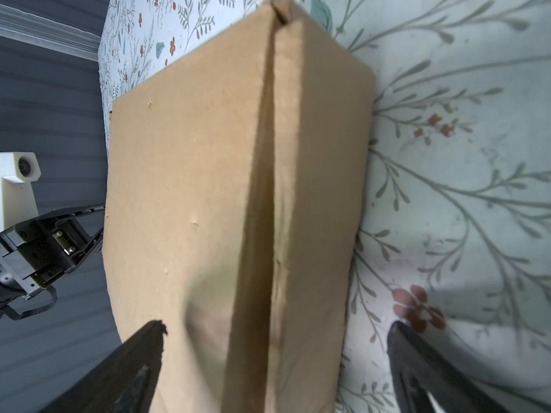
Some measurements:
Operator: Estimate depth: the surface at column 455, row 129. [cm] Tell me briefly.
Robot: Around 8.2cm.
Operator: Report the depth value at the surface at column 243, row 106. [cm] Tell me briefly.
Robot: Estimated at 7.5cm.
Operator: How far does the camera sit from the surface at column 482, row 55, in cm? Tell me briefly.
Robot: Around 7.5cm.
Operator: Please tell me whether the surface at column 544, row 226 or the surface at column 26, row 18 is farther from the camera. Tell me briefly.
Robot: It would be the surface at column 26, row 18.
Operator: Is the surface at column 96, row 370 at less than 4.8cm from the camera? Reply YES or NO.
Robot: NO
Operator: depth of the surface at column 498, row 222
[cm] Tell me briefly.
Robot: The surface at column 498, row 222 sits about 7.6cm away.
